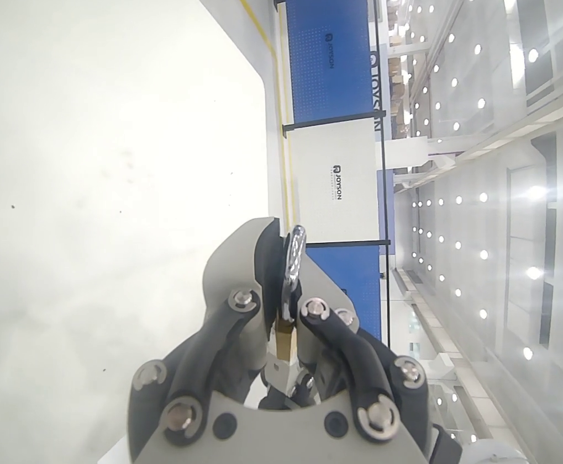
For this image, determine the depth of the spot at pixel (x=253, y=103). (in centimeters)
65.7

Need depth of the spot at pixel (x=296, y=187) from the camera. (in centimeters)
323.0

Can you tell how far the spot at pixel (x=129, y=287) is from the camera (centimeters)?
29.7

